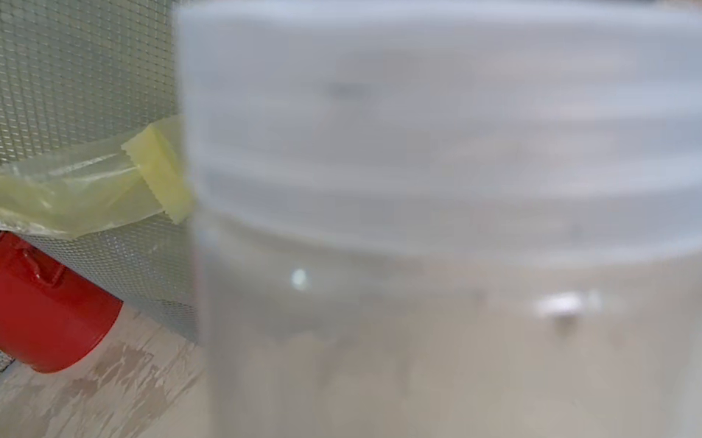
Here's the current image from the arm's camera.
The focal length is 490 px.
Which is farther out, the spot at pixel [144, 38] or the spot at pixel [148, 222]?
Answer:
the spot at pixel [148, 222]
Tell me how much more distant the spot at pixel [170, 341] is than the spot at pixel [138, 161]. In m, please.
Answer:
0.199 m
does the spot at pixel [62, 21] exceed 0.27 m in distance from the camera
True or false?
Answer:
false
